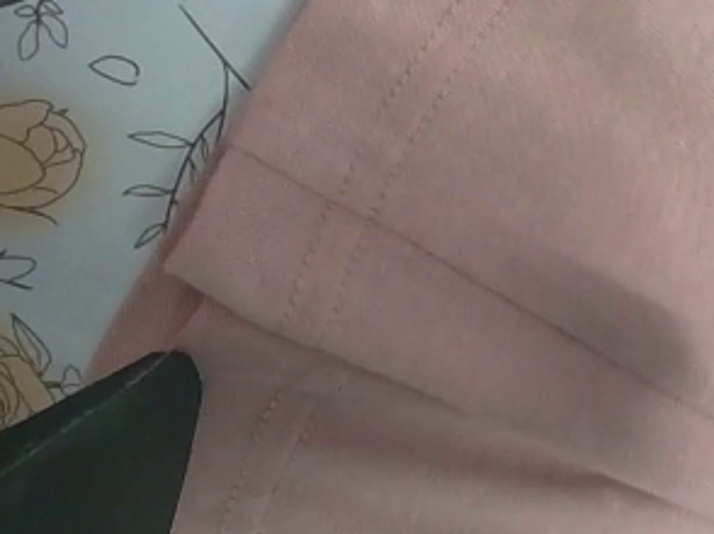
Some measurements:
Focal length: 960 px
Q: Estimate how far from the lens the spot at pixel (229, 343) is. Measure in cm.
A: Depth: 15 centimetres.
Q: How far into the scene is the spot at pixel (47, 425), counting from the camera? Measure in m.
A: Around 0.11 metres.
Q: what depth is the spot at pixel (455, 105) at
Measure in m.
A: That's 0.15 metres.
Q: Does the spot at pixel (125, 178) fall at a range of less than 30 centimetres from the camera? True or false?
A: true
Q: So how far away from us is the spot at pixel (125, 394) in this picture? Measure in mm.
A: Somewhere near 127 millimetres.
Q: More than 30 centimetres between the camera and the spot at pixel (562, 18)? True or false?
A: false
